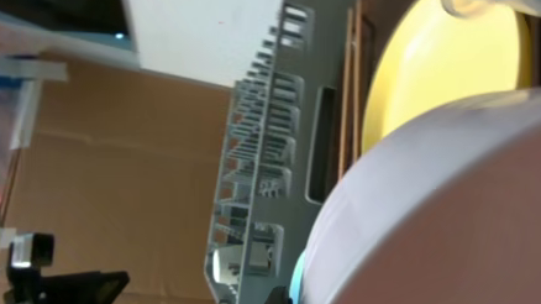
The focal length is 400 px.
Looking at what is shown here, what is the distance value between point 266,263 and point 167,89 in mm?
803

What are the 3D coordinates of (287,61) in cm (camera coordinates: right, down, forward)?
(2.2, -11.4, 51.2)

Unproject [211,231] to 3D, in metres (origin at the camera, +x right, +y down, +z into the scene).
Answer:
(-0.136, 0.188, 0.943)

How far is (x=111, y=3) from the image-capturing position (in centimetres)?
103.3

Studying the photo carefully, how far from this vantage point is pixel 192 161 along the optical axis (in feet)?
3.725

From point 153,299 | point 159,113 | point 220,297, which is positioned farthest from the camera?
point 159,113

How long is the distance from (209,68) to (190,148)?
22.7 cm

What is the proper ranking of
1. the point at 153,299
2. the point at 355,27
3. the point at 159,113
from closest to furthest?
the point at 355,27
the point at 153,299
the point at 159,113

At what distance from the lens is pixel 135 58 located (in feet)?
3.759

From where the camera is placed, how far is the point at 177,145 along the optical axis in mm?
1136

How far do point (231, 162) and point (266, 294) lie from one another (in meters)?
0.523

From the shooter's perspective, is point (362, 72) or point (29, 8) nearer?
point (362, 72)

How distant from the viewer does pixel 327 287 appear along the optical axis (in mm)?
73

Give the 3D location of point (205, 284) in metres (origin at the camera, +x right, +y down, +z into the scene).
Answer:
(-0.175, 0.361, 1.081)

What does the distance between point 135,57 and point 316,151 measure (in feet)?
2.655

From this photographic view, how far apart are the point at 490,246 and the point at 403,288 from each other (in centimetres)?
3.0

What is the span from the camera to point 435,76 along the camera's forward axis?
31.2 cm

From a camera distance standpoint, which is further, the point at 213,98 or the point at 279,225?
the point at 213,98

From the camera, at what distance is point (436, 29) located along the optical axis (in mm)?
317

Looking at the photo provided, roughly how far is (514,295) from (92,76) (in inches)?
46.33

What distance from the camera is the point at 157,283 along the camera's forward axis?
3.463ft

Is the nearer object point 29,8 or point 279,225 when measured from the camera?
point 279,225

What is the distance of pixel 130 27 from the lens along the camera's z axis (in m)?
0.975
